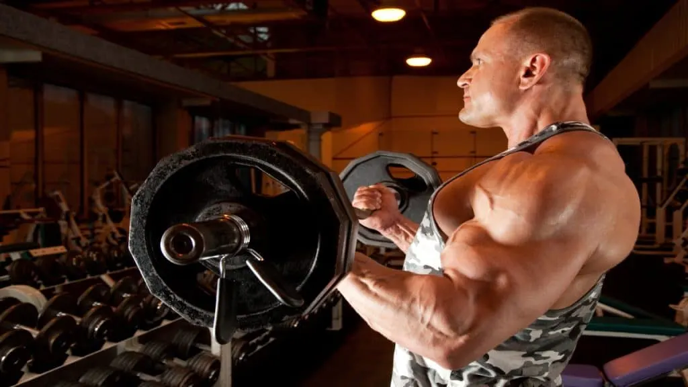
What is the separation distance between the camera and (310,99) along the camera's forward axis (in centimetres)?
1017

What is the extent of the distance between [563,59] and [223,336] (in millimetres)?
645

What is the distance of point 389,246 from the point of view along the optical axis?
1.42m

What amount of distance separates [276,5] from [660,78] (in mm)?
3871

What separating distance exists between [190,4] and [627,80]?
485cm

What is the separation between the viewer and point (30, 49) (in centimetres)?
318

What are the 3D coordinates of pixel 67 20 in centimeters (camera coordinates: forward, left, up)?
(660, 308, 193)

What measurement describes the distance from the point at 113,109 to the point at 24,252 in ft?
10.7

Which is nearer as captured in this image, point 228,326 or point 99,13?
point 228,326

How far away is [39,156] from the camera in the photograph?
5738mm

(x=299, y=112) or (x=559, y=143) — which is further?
(x=299, y=112)

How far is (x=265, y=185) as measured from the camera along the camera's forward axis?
7.23 meters

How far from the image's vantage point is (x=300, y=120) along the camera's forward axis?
22.3 ft

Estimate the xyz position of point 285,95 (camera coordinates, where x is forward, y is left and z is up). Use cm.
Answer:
(1032, 103, 172)

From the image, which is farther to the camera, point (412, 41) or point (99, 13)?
point (412, 41)

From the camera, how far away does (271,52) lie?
8.44 metres

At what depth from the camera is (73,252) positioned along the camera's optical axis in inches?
162

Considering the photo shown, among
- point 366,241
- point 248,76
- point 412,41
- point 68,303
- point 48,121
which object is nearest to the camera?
point 366,241

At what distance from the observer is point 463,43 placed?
771cm

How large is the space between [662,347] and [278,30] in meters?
6.42

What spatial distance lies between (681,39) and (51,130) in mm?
5732

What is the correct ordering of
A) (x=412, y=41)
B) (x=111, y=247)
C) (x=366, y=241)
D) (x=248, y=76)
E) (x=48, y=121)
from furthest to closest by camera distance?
(x=248, y=76) > (x=412, y=41) > (x=48, y=121) > (x=111, y=247) > (x=366, y=241)

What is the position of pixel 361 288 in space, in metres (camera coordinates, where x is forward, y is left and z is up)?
(0.72, -0.02, -0.12)
